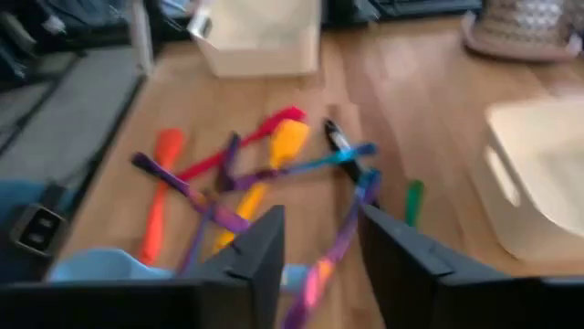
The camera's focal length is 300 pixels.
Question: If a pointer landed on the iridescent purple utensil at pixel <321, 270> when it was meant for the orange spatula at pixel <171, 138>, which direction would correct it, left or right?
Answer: Left.

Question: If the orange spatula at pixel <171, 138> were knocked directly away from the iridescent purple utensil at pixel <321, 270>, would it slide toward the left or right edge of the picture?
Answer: Left.

